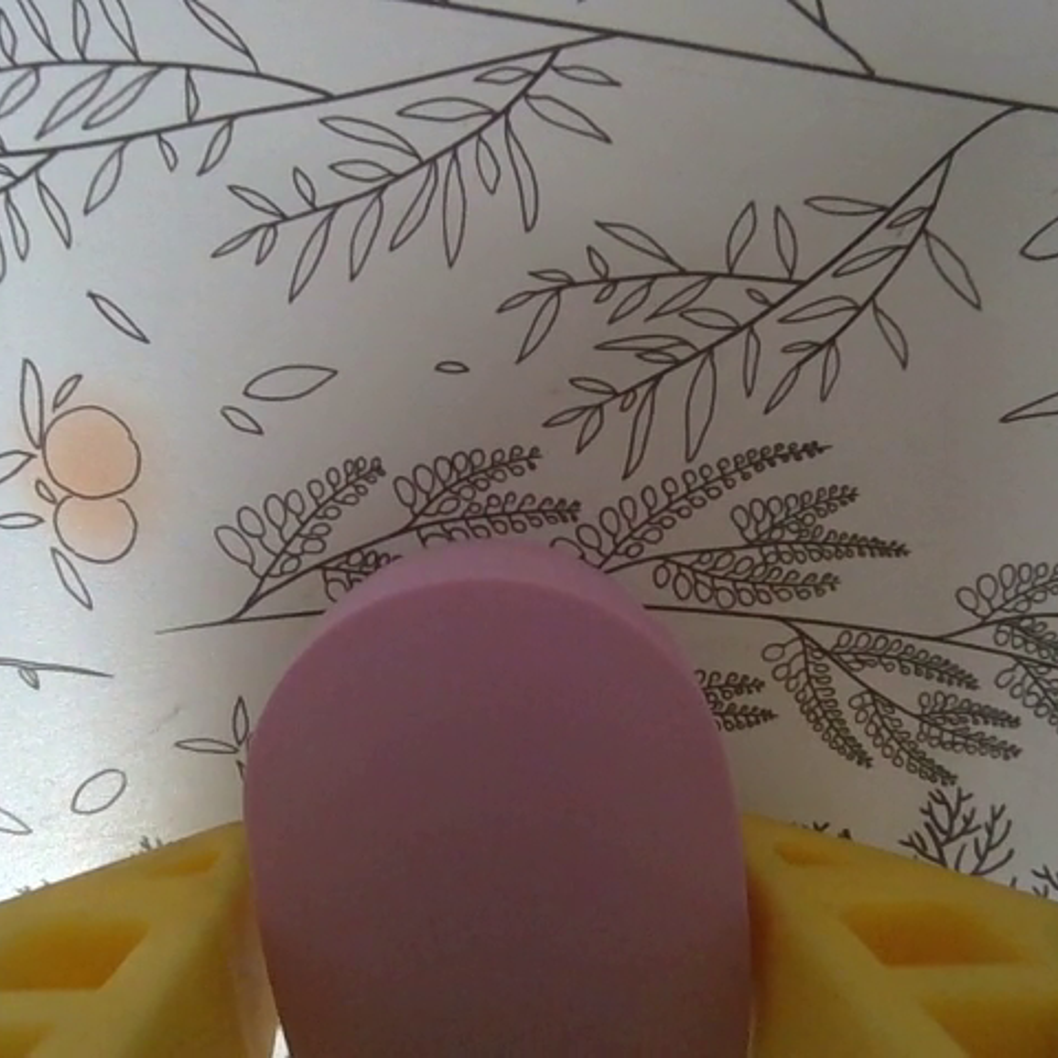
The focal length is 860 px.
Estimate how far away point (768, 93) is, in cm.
8.1
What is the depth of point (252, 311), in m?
0.085
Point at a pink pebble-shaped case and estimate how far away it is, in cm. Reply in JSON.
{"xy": [494, 843], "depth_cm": 6.9}
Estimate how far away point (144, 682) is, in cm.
9.3
